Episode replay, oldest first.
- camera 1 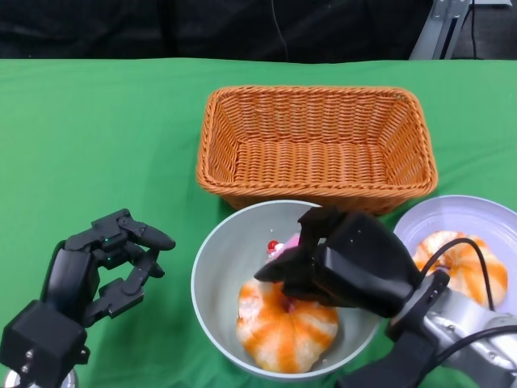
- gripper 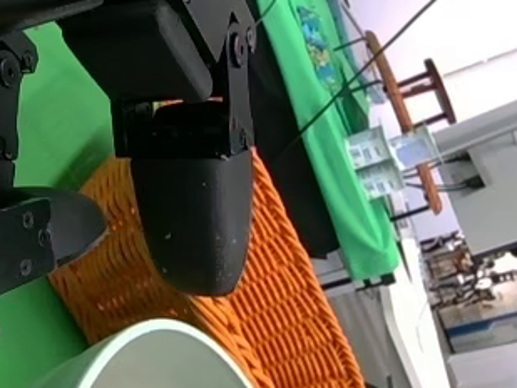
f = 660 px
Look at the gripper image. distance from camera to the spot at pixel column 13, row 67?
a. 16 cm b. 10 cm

a.

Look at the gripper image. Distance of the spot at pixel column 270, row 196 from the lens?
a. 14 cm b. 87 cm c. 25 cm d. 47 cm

d.

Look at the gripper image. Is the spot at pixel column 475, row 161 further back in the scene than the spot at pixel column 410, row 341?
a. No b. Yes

b.

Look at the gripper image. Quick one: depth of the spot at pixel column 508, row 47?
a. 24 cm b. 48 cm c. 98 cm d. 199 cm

d.

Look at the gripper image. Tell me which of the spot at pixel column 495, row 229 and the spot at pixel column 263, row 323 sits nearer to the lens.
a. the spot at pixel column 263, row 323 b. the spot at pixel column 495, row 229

a.

